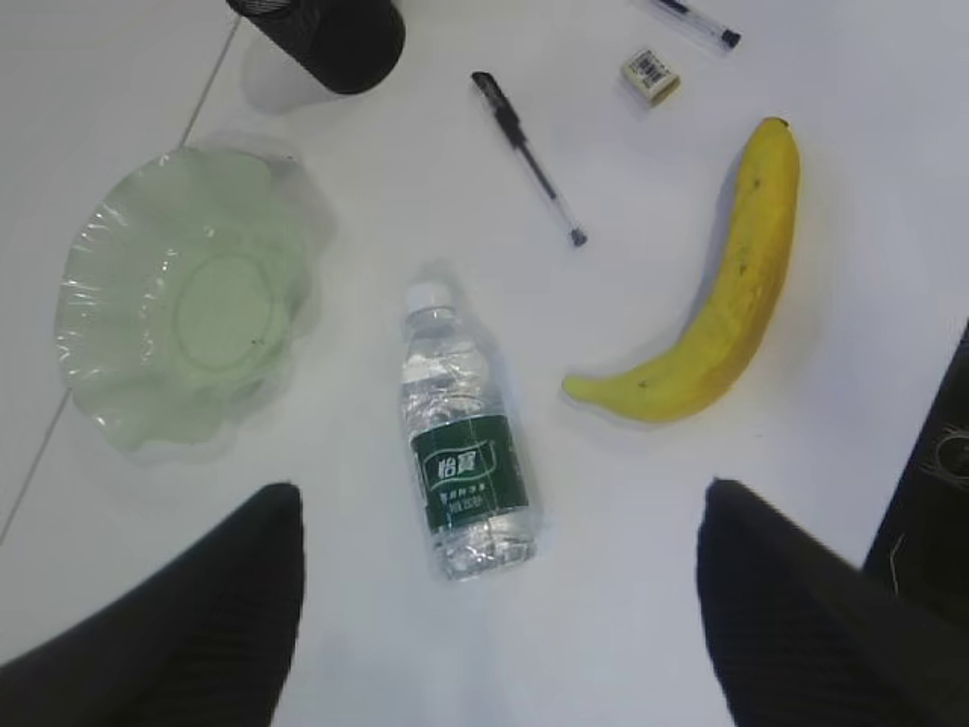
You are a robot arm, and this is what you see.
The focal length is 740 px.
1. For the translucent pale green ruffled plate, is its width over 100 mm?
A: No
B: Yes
B
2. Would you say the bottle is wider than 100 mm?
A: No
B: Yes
A
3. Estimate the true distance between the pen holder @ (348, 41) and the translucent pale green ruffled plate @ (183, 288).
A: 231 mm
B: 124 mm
A
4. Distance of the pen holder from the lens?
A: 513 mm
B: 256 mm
A
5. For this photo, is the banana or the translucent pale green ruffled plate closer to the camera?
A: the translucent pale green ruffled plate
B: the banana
B
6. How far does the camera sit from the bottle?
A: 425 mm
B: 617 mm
A
